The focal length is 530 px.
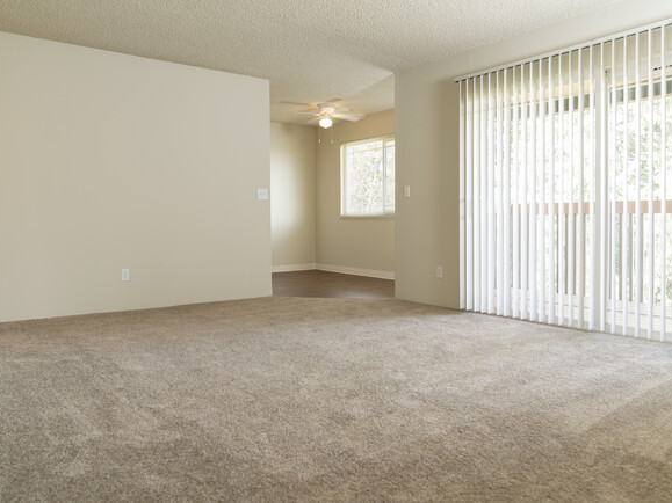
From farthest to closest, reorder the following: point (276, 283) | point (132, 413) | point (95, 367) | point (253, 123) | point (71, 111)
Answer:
point (276, 283)
point (253, 123)
point (71, 111)
point (95, 367)
point (132, 413)

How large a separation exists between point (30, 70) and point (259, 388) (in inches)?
148

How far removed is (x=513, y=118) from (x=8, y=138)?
4.34 metres

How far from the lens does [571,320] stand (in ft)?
13.8

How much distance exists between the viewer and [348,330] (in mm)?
4126

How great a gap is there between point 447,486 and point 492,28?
3.97 metres

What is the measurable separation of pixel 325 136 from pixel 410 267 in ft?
13.7

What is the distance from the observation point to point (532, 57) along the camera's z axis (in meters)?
4.47

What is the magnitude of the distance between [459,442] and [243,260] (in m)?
4.28

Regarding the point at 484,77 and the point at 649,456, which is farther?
the point at 484,77

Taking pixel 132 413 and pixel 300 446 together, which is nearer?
pixel 300 446

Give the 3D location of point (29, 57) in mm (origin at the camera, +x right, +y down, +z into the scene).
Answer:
(-2675, -1697, 4612)

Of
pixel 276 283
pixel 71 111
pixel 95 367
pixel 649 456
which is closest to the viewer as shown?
pixel 649 456

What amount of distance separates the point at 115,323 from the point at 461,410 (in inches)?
125

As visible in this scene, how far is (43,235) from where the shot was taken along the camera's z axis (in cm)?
468

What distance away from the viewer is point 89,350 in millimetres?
3515

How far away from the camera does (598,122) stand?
404 cm

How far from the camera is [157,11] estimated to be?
161 inches

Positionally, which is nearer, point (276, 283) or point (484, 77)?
point (484, 77)

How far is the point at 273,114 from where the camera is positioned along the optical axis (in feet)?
26.6

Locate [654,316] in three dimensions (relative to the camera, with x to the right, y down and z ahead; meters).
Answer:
(2.28, 0.47, 3.82)

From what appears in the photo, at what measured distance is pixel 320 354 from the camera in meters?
3.39

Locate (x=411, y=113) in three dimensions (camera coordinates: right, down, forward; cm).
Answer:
(80, -147, 564)
